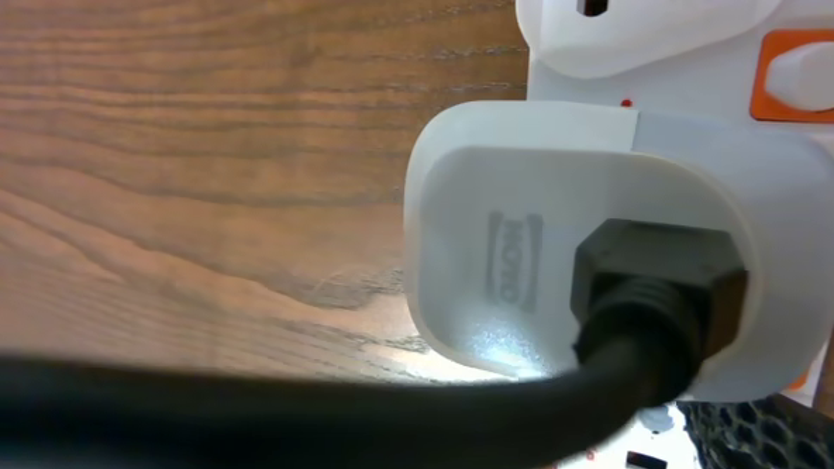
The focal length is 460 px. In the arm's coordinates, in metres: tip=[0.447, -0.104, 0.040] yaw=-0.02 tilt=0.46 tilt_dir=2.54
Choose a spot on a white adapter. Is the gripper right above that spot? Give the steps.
White adapter: pixel (714, 157)
Where the gripper would land: (512, 335)
Gap right in the picture ≈ 0.043 m
Gap up in the picture ≈ 0.053 m
Picture right, in the arm's axes = (cos(yaw), sin(yaw)) = (cos(-0.02), sin(-0.02)) = (1.000, -0.020)
Picture up, in the arm's axes = (-sin(yaw), cos(yaw)) = (0.020, 1.000)
Move = gap right · picture right + gap up · picture up = 0.043 · (1.000, -0.020) + 0.053 · (0.020, 1.000) = (0.044, 0.052) m
Goal = tip + move = (0.447, -0.104) + (0.044, 0.052) = (0.491, -0.052) m
Length of the move = √(0.044² + 0.052²) = 0.068 m
Lined up (within 0.02 m)? 0.068 ≥ 0.02, so no
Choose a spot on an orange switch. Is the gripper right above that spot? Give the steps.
Orange switch: pixel (806, 55)
Where the gripper would land: (512, 335)
Gap right in the picture ≈ 0.060 m
Gap up in the picture ≈ 0.071 m
Picture right, in the arm's axes = (cos(yaw), sin(yaw)) = (cos(-0.02), sin(-0.02)) = (1.000, -0.020)
Picture up, in the arm's axes = (-sin(yaw), cos(yaw)) = (0.020, 1.000)
Move = gap right · picture right + gap up · picture up = 0.060 · (1.000, -0.020) + 0.071 · (0.020, 1.000) = (0.061, 0.070) m
Goal = tip + move = (0.447, -0.104) + (0.061, 0.070) = (0.508, -0.034) m
Length of the move = √(0.061² + 0.070²) = 0.093 m
Lined up (within 0.02 m)? 0.093 ≥ 0.02, so no
